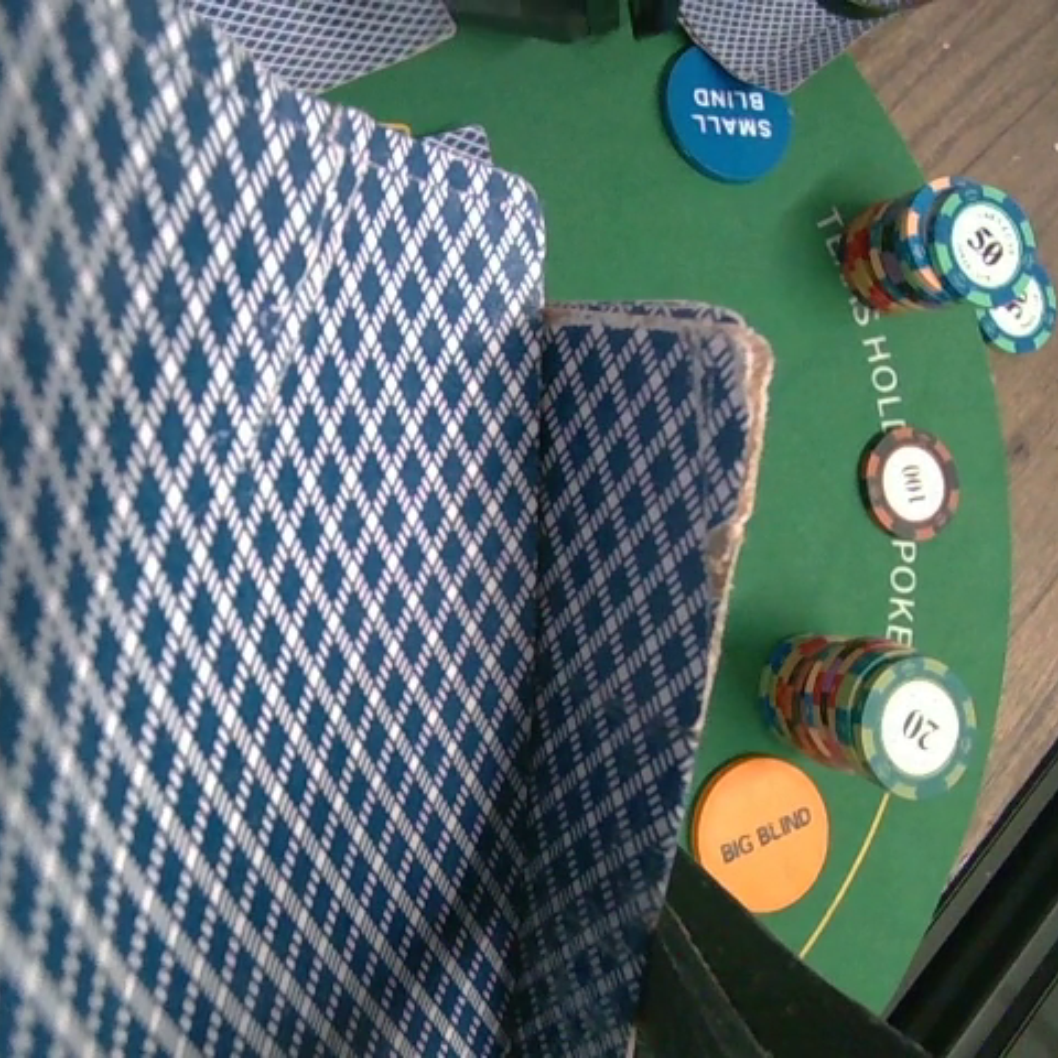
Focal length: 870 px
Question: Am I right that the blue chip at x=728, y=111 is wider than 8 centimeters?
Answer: No

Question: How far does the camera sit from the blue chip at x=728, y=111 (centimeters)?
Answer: Approx. 29.2 centimeters

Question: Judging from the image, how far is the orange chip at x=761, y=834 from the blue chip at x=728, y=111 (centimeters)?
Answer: Approx. 24.1 centimeters

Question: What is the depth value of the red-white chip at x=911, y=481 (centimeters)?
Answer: Approx. 30.1 centimeters

